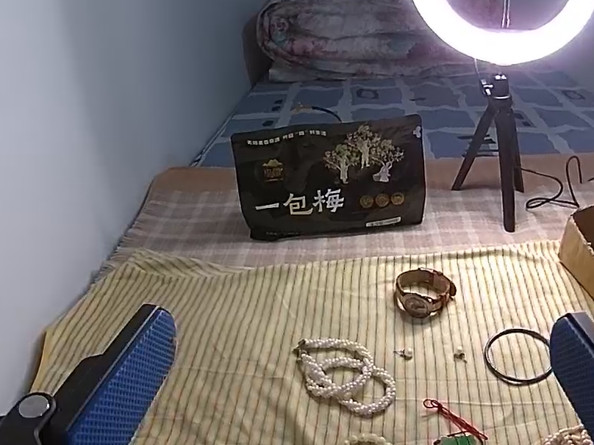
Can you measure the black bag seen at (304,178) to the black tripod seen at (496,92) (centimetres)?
27.3 cm
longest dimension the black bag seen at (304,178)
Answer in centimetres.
23.5 cm
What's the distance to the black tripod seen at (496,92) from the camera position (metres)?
0.568 m
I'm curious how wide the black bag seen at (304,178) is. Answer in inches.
5.7 in
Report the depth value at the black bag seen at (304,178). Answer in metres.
0.564 m
